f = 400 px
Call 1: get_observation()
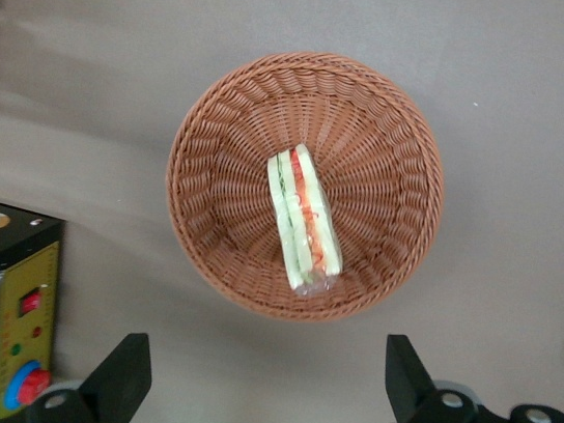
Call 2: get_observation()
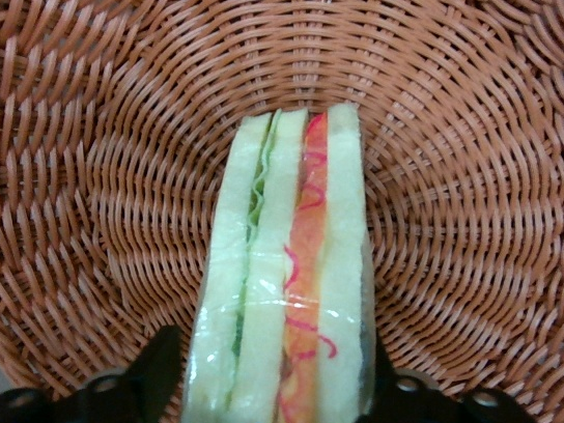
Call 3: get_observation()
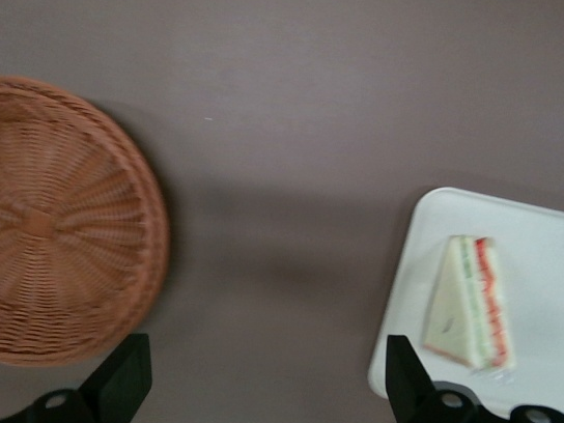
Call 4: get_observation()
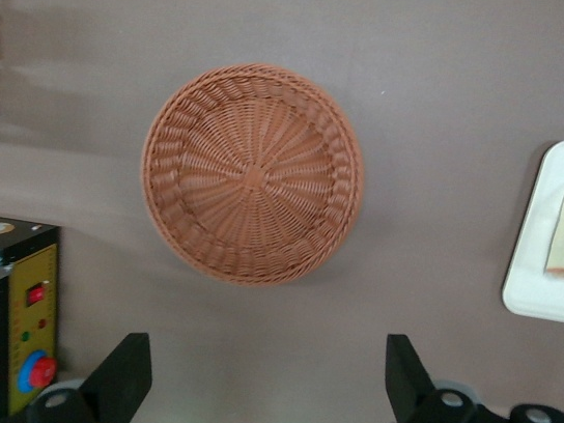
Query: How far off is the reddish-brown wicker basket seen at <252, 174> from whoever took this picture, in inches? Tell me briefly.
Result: It's about 22.6 inches away.
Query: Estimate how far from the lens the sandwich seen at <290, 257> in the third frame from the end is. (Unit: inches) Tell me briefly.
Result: Estimated at 4.8 inches.
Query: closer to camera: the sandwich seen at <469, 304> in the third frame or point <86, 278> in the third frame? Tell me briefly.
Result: The sandwich seen at <469, 304> in the third frame is nearer the lens.
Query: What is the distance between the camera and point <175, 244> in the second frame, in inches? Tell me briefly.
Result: Roughly 7.8 inches from the viewpoint.
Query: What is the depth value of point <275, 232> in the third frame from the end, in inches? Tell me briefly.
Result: That's 5.0 inches.
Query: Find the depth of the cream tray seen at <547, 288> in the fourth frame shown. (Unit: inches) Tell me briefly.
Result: I'd estimate 23.1 inches.
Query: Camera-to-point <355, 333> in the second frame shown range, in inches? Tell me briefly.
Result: The depth is 4.4 inches.
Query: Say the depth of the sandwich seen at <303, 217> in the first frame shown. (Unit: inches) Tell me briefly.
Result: Roughly 15.5 inches.
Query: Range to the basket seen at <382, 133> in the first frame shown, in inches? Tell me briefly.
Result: 17.4 inches.
